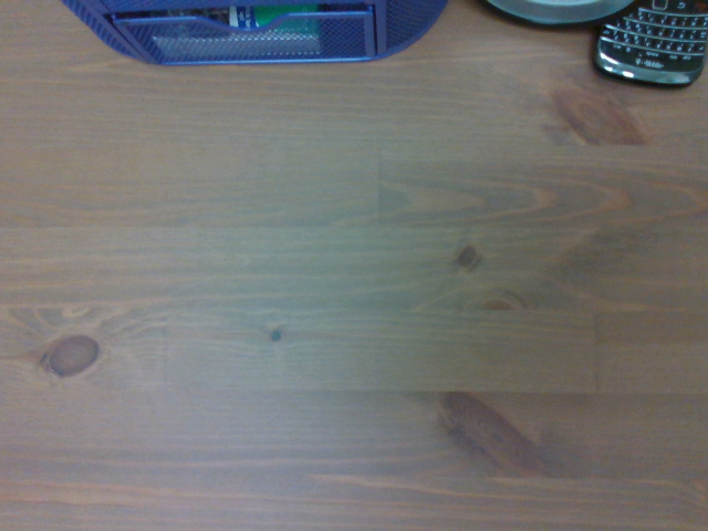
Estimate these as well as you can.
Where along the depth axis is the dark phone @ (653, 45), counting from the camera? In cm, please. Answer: 34.9 cm
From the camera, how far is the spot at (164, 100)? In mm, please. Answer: 371 mm
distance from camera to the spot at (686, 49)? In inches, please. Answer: 13.8 in
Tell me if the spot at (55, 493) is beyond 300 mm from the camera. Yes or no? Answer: yes
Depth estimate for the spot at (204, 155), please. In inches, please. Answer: 14.5 in
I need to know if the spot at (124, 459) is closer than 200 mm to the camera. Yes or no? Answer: no
